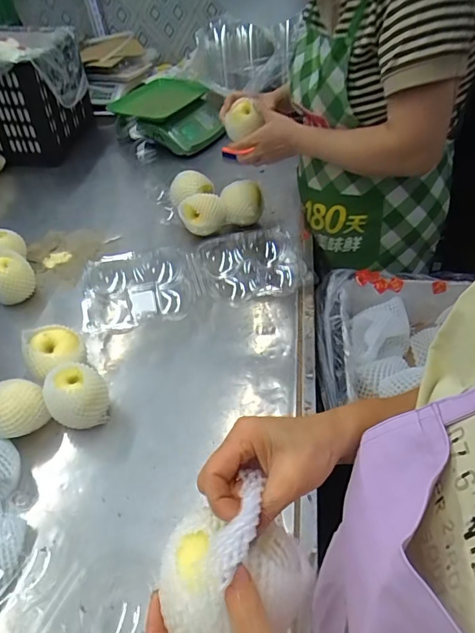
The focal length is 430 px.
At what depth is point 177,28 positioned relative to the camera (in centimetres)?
191.3

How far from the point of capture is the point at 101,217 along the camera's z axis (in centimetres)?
120.1

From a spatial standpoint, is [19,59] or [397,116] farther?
[19,59]

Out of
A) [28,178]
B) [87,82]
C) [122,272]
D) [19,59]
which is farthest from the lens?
[87,82]

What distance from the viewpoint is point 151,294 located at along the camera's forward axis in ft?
2.798

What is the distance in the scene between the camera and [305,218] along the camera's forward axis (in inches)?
36.89

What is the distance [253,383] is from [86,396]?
259 millimetres

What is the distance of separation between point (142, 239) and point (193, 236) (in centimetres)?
16.1

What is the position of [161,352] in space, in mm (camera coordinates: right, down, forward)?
(-136, 65, 773)

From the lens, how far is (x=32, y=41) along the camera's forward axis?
4.251 feet

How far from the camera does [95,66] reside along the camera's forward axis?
1.586 meters

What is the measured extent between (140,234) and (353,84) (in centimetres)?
60.6

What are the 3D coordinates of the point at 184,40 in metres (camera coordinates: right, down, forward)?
(-0.238, -1.236, 1.930)

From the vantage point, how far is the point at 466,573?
21.7cm

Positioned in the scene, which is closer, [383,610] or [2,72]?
[383,610]

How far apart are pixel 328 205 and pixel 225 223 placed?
23.5cm

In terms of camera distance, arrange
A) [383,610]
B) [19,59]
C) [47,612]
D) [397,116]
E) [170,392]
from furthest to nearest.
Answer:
1. [19,59]
2. [170,392]
3. [397,116]
4. [47,612]
5. [383,610]

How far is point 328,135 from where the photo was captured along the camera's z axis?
743 mm

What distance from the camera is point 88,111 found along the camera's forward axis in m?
1.502

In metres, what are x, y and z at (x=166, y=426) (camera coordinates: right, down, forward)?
(-0.109, 0.168, 0.658)

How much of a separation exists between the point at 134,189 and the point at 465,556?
122.8cm

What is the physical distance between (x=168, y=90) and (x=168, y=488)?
4.265ft

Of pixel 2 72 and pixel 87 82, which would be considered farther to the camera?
pixel 87 82
